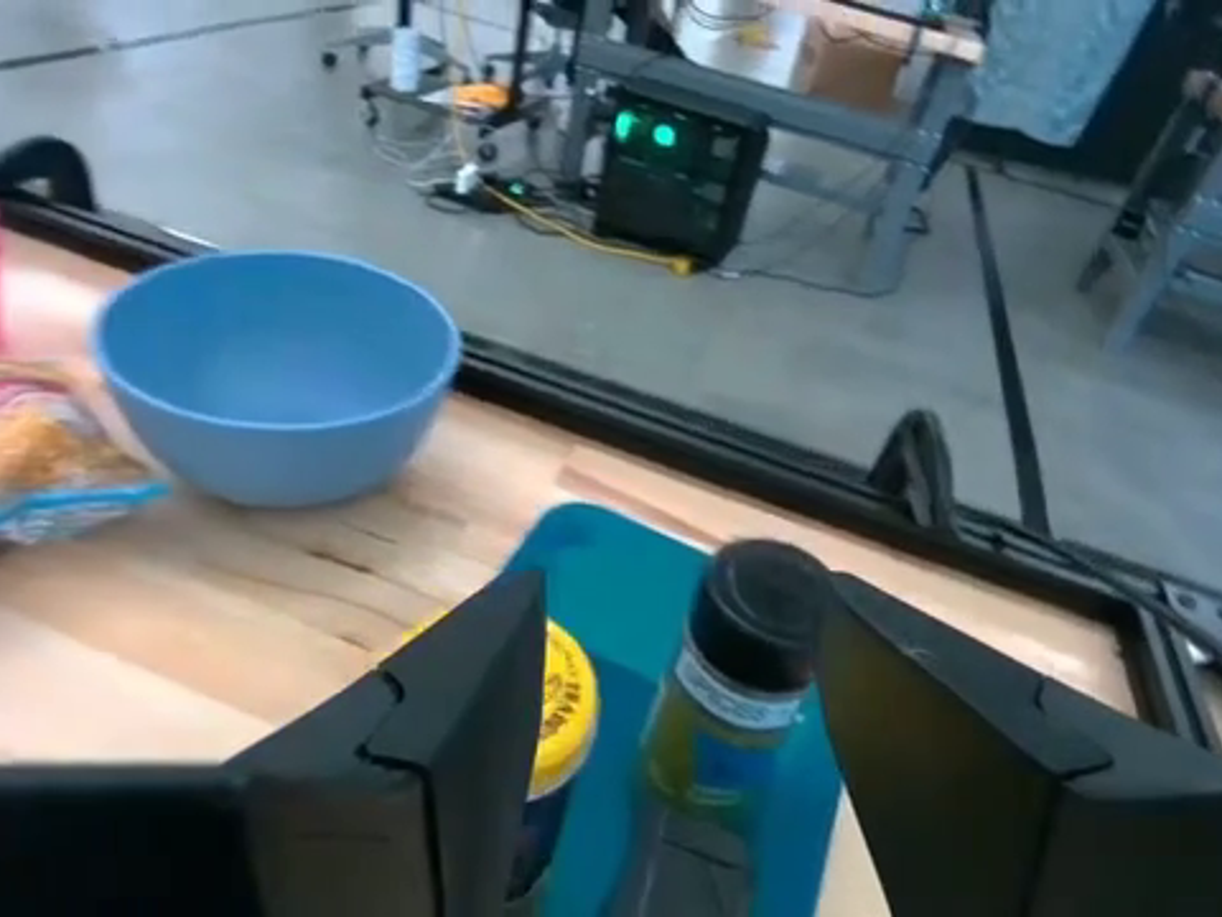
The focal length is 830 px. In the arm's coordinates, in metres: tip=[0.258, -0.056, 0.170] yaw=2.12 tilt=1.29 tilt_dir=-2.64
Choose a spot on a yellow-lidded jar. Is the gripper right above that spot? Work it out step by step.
Yellow-lidded jar: at (568, 722)
Spot straight below the gripper: below the picture
Offset right in the picture ~ -0.004 m
Offset up in the picture ~ 0.039 m
Picture right, in the arm's axes = (cos(yaw), sin(yaw)) = (cos(2.12), sin(2.12)) = (-0.522, 0.853)
Picture up, in the arm's axes = (-sin(yaw), cos(yaw)) = (-0.853, -0.522)
Move = offset right * picture right + offset up * picture up = -0.004 * (-0.522, 0.853) + 0.039 * (-0.853, -0.522) = (-0.031, -0.024) m
New position = tip + move = (0.258, -0.056) + (-0.031, -0.024) = (0.227, -0.080) m
Distance to move = sqrt((-0.031)**2 + (-0.024)**2) = 0.039 m
Lined up (within 0.02 m)? 0.039 >= 0.02, so no
